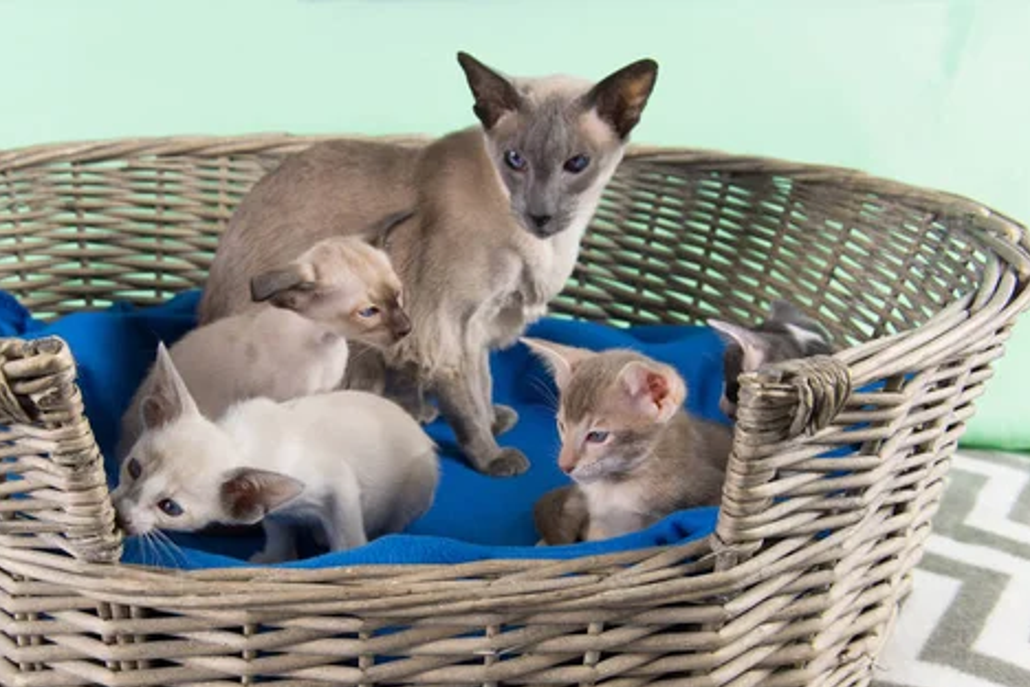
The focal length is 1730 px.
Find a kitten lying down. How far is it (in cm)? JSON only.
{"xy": [276, 467], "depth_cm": 106.4}
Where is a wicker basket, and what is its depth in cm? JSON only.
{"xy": [406, 630], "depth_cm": 91.9}
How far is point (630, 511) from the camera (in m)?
1.072
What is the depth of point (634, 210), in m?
1.449
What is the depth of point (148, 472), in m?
1.009
